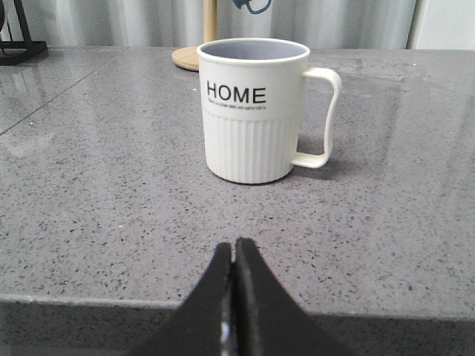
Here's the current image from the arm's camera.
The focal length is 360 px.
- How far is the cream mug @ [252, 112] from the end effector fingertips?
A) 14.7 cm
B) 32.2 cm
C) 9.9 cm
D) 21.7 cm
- A
